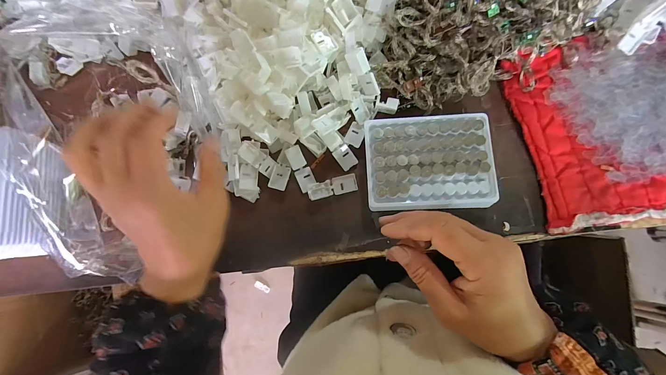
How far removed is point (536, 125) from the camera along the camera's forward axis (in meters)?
0.317

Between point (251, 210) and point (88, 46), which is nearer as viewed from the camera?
point (251, 210)

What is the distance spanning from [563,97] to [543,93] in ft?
0.065

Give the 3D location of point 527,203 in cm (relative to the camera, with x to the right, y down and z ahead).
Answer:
(21.2, 1.8, 31.0)

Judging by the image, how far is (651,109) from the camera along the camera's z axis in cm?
30.2

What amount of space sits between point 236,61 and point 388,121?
6.69 inches

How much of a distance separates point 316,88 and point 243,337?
3.177 ft

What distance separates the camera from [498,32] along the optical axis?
285 mm

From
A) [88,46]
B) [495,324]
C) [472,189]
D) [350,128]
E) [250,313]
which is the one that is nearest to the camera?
[495,324]

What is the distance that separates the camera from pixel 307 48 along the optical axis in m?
0.291

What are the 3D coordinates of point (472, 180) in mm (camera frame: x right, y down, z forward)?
(146, -8, 297)

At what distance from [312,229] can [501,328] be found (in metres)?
0.194

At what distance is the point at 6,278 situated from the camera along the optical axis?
33.1 cm

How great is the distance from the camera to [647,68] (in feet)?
1.009

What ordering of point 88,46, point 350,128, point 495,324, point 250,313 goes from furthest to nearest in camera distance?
point 250,313 → point 88,46 → point 350,128 → point 495,324

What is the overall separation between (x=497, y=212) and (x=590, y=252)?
0.613 meters

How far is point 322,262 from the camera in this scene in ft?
1.036

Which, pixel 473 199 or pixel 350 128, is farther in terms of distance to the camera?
pixel 350 128

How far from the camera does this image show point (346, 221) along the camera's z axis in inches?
12.53

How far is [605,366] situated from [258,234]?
308 millimetres

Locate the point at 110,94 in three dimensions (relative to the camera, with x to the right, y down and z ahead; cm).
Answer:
(-26.3, -10.9, 33.6)

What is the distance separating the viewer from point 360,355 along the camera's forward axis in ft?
0.815

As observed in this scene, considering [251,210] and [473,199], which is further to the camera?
[251,210]
